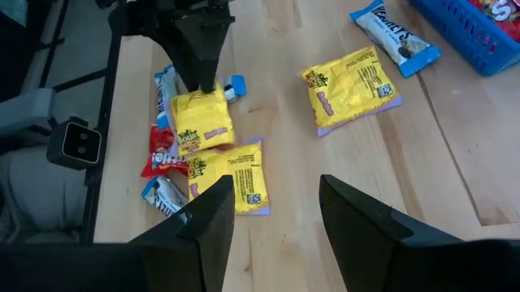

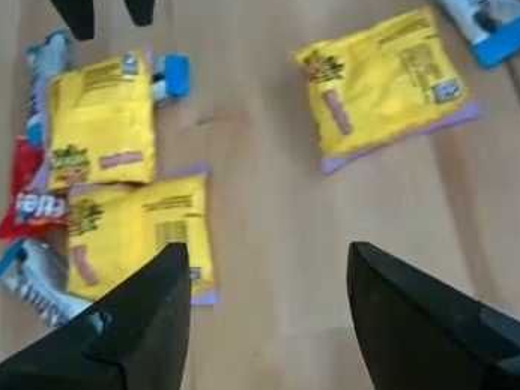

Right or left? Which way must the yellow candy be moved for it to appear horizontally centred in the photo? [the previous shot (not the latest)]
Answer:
Left.
